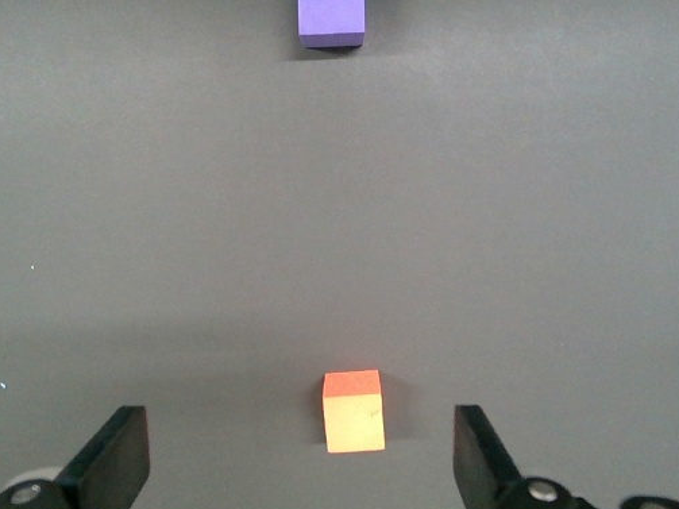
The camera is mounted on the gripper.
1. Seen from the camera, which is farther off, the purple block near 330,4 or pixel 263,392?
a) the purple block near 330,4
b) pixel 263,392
b
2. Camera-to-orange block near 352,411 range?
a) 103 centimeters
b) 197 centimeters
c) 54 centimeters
c
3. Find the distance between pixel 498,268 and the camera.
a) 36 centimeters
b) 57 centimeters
b
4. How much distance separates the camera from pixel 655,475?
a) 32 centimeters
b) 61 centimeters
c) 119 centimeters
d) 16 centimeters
b
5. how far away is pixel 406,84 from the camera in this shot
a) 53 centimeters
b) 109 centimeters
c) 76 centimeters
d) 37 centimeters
a
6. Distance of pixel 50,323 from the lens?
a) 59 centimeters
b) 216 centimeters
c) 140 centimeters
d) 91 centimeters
a
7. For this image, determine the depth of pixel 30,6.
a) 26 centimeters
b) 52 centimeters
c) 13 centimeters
b
